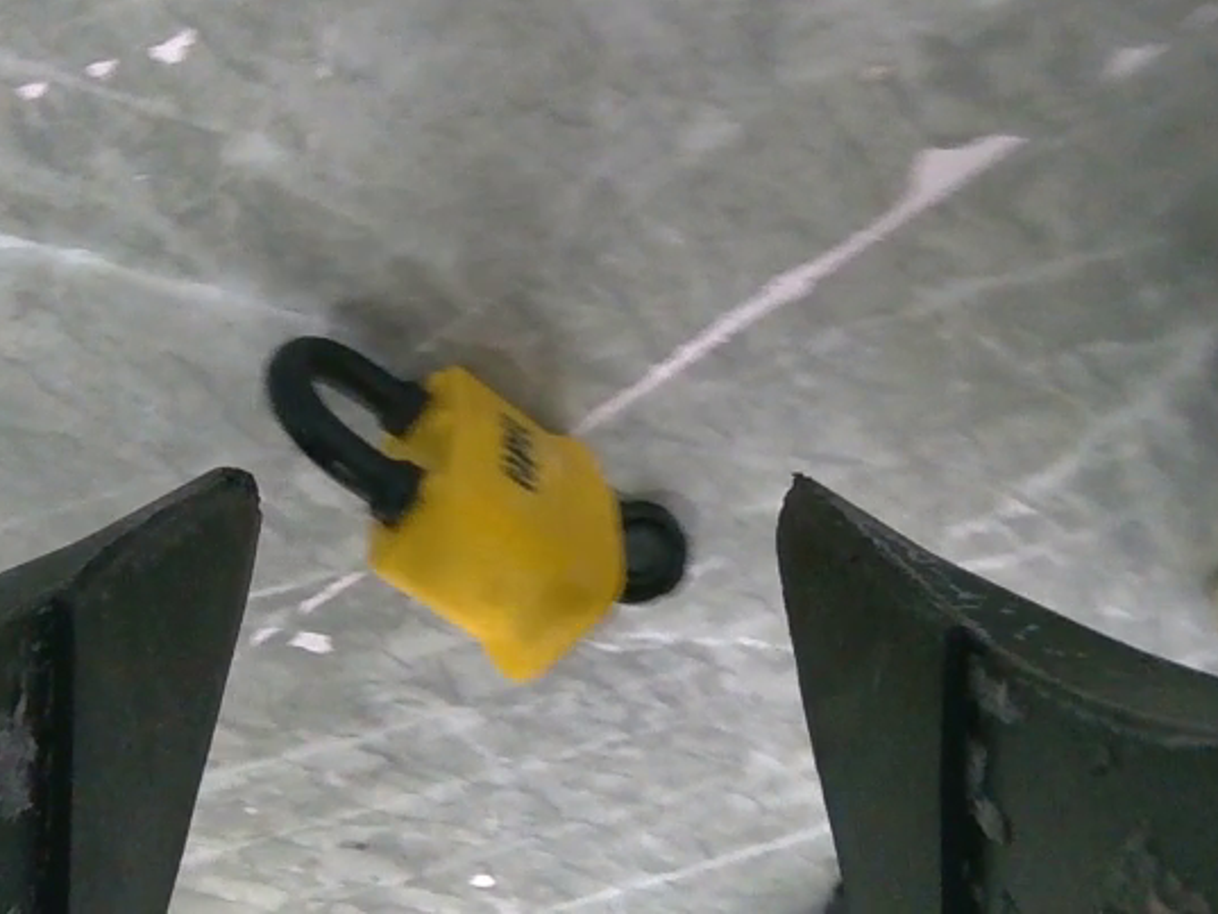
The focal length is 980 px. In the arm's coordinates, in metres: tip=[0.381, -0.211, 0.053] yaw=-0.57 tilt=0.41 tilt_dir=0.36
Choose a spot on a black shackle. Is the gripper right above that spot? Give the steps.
Black shackle: at (314, 359)
Going straight down, the gripper lands at: (499, 441)
Offset right in the picture: about -0.027 m
Offset up in the picture: about 0.011 m
Picture right, in the arm's axes = (cos(yaw), sin(yaw)) = (cos(-0.57), sin(-0.57)) = (0.842, -0.540)
Picture up, in the arm's axes = (-sin(yaw), cos(yaw)) = (0.540, 0.842)
Move = offset right * picture right + offset up * picture up = -0.027 * (0.842, -0.540) + 0.011 * (0.540, 0.842) = (-0.017, 0.024) m
New position = tip + move = (0.381, -0.211) + (-0.017, 0.024) = (0.364, -0.187) m
Length of the move = sqrt((-0.017)^2 + 0.024^2) = 0.029 m
Lined up (within 0.02 m)? 0.029 >= 0.02, so no
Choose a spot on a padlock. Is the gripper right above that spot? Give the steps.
Padlock: at (513, 545)
Going straight down, the gripper lands at: (499, 441)
Offset right in the picture: about 0.000 m
Offset up in the picture: about -0.009 m
Picture right, in the arm's axes = (cos(yaw), sin(yaw)) = (cos(-0.57), sin(-0.57)) = (0.842, -0.540)
Picture up, in the arm's axes = (-sin(yaw), cos(yaw)) = (0.540, 0.842)
Move = offset right * picture right + offset up * picture up = 0.000 * (0.842, -0.540) + (-0.009) * (0.540, 0.842) = (-0.005, -0.008) m
New position = tip + move = (0.381, -0.211) + (-0.005, -0.008) = (0.376, -0.219) m
Length of the move = sqrt((-0.005)^2 + (-0.008)^2) = 0.009 m
Lined up (within 0.02 m)? 0.009 < 0.02, so yes
